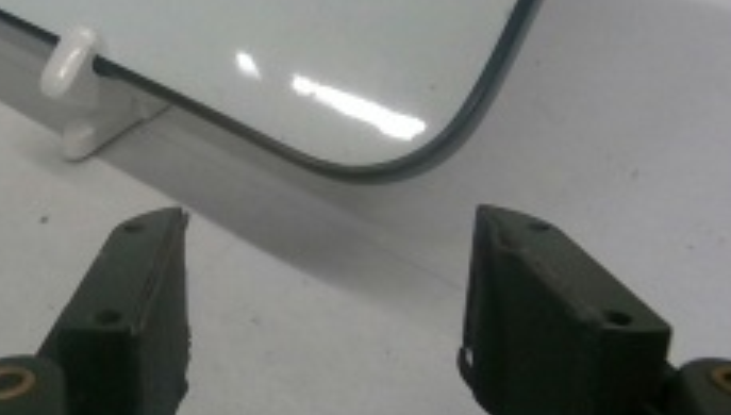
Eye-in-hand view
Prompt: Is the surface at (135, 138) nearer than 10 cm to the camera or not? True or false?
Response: false

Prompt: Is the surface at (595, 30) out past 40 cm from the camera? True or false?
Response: false

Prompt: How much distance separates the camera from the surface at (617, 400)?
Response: 7.6 cm

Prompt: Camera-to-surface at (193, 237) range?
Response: 19.1 cm

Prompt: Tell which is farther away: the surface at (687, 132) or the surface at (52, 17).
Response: the surface at (687, 132)

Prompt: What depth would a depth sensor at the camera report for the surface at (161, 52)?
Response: 18.7 cm

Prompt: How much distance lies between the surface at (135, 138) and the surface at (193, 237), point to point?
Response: 4.9 cm

